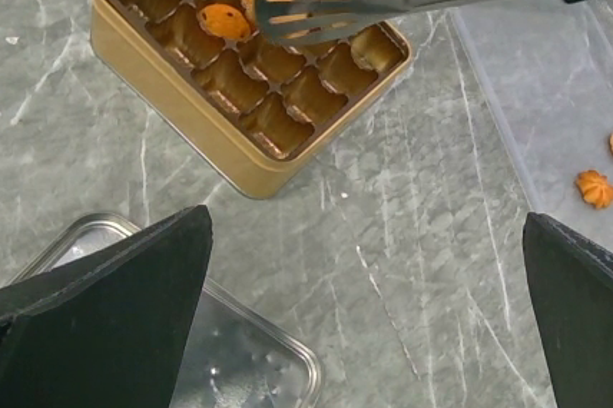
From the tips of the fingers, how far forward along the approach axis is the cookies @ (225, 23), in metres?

0.256 m.

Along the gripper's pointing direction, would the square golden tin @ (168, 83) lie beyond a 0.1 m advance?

Yes.

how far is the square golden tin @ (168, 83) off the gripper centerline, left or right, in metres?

Left by 0.142 m.

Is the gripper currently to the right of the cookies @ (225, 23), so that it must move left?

Yes.

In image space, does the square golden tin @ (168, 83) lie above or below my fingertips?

Above.

